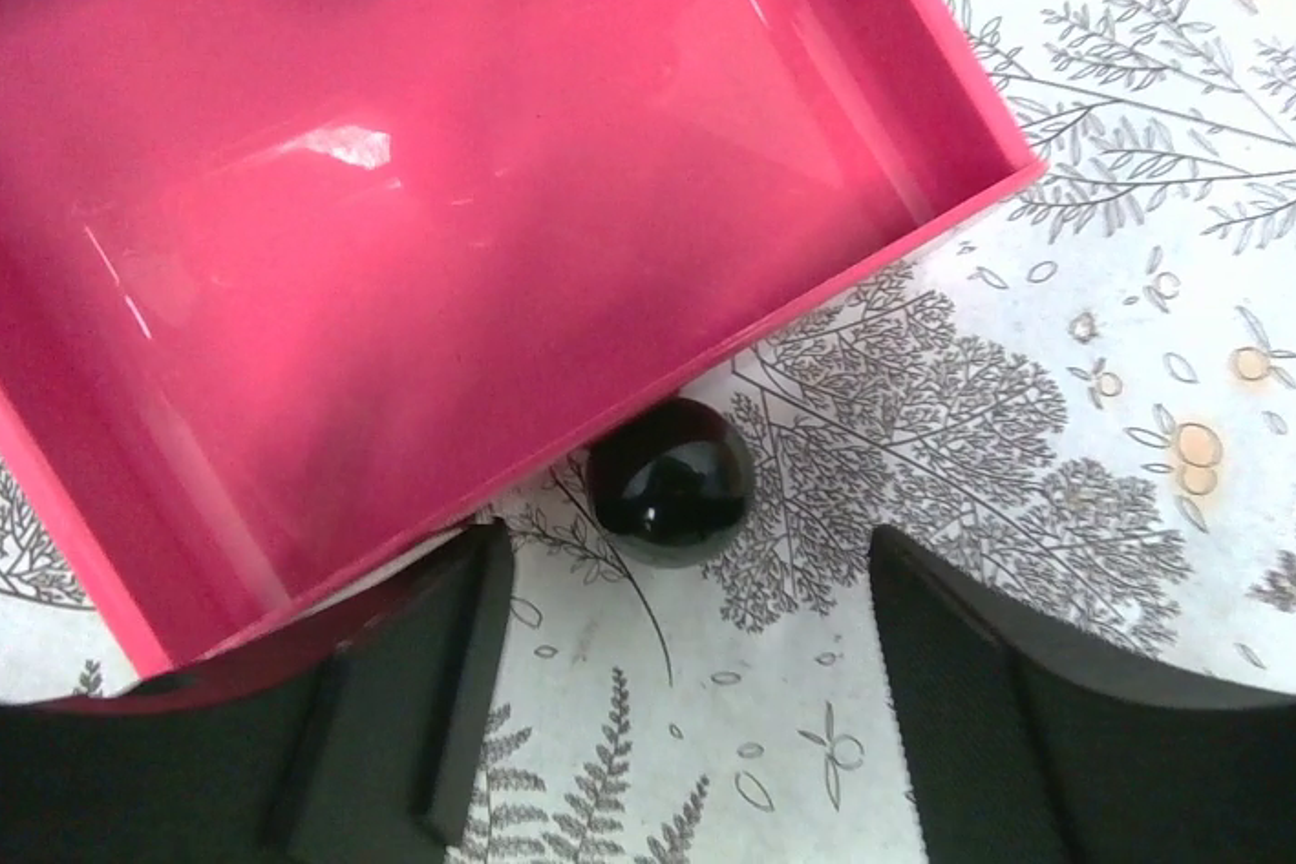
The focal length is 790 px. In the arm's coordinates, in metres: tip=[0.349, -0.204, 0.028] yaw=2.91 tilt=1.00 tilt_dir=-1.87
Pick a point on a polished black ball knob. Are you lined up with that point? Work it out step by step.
Polished black ball knob: pixel (669, 483)
Where the gripper would land, going straight down: (685, 532)
Error right in the image ≈ -0.004 m
Error up in the image ≈ 0.008 m
Image right, in the arm's axes = (cos(yaw), sin(yaw)) = (cos(2.91), sin(2.91)) = (-0.973, 0.230)
Image up, in the arm's axes = (-sin(yaw), cos(yaw)) = (-0.230, -0.973)
Move = error right × image right + error up × image up = -0.004 × (-0.973, 0.230) + 0.008 × (-0.230, -0.973) = (0.002, -0.009) m
New position = tip + move = (0.349, -0.204) + (0.002, -0.009) = (0.351, -0.213) m
Distance to move = √(0.002² + (-0.009)²) = 0.009 m
Lined up (within 0.02 m)? 0.009 < 0.02, so yes
